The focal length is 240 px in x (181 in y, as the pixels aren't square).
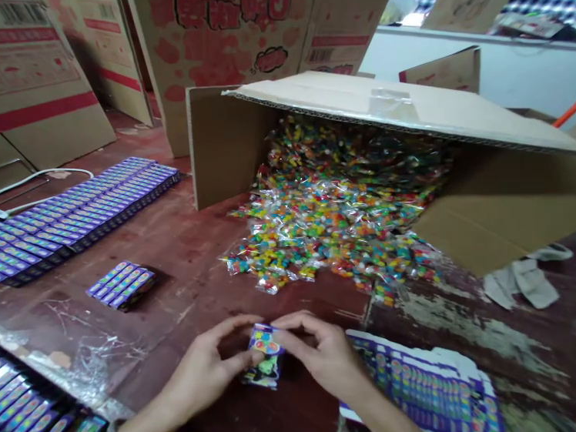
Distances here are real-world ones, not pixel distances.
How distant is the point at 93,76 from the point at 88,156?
575mm

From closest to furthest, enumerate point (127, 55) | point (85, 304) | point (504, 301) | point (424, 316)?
point (85, 304), point (424, 316), point (504, 301), point (127, 55)

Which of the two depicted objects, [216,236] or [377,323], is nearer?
[377,323]

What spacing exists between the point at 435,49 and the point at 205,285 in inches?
112.83

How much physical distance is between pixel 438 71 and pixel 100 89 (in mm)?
2421

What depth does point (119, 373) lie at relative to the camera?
0.32 m

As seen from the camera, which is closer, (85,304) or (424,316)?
(85,304)

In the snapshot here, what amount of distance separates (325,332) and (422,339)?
246 millimetres

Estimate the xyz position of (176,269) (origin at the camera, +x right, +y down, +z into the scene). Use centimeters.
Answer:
(-22.3, 14.1, 45.5)

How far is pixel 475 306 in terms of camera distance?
0.53m

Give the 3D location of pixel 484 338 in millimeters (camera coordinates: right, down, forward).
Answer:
(331, 280, 481)

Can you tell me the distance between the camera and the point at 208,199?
20.23 inches

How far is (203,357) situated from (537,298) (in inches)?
25.69

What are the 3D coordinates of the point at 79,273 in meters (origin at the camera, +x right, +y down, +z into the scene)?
(-0.396, 0.146, 0.408)

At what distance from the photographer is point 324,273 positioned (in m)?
0.51

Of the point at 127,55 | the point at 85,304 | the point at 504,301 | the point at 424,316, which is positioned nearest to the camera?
the point at 85,304

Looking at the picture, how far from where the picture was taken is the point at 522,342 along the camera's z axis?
0.49m

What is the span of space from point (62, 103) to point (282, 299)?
2.836 feet

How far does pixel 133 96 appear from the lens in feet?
2.65

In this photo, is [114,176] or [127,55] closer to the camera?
[114,176]

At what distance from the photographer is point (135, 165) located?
2.039 feet

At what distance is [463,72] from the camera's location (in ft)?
6.25

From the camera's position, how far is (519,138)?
11.27 inches
